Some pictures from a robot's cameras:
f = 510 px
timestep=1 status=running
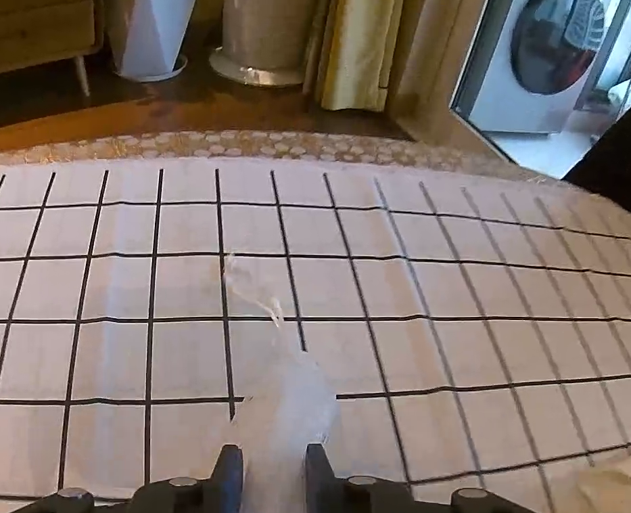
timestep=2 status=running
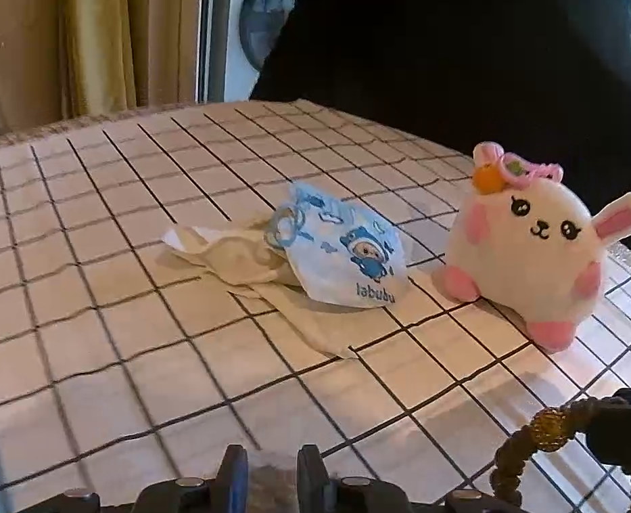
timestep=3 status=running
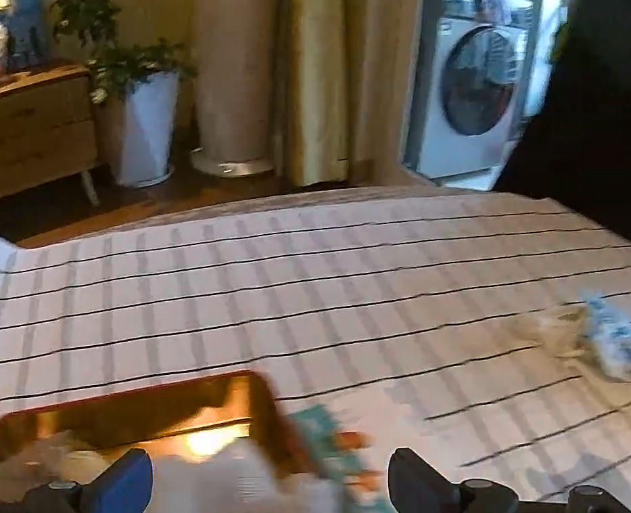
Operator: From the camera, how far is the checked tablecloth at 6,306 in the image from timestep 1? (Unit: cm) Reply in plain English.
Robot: Approximately 23.4 cm.
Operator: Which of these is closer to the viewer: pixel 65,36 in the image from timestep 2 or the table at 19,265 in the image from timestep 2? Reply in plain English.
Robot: It's the table at 19,265 in the image from timestep 2.
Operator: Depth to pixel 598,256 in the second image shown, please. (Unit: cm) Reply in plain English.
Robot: 26.9 cm from the camera.
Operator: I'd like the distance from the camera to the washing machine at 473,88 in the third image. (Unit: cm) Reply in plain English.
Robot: About 191.1 cm.
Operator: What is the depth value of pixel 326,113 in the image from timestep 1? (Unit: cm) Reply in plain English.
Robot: That's 147.5 cm.
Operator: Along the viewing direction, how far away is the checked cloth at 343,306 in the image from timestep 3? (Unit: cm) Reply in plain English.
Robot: Roughly 47.2 cm.
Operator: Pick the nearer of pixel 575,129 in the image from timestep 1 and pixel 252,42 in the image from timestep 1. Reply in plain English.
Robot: Pixel 252,42 in the image from timestep 1 is nearer.
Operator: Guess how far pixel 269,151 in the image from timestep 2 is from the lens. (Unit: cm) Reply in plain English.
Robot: About 47.5 cm.
